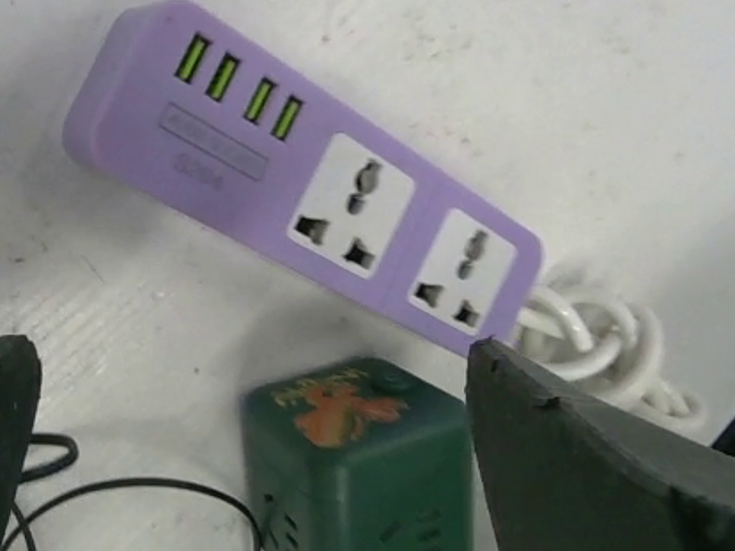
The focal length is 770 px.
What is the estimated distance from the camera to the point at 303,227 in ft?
0.730

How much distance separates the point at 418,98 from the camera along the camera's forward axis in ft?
0.880

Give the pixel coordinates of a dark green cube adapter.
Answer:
(356, 484)

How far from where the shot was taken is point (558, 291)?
12.87 inches

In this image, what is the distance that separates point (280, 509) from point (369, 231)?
3.55 inches

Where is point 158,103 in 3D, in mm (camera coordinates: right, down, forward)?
(-52, -43, 187)

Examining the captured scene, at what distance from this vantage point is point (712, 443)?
41.3cm

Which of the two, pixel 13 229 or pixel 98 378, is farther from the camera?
pixel 98 378

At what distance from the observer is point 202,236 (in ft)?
0.768

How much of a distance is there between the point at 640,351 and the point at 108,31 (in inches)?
9.79

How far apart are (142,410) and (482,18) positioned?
17.8 centimetres

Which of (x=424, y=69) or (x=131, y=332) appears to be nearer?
(x=131, y=332)

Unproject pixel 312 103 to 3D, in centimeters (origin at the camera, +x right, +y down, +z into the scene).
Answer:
(-1.6, -4.8, 21.2)

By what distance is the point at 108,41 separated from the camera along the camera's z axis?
0.201m

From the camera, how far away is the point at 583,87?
31.0cm

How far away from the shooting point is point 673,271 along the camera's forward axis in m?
0.366

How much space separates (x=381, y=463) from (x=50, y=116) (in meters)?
0.134

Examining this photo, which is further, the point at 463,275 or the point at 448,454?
the point at 463,275
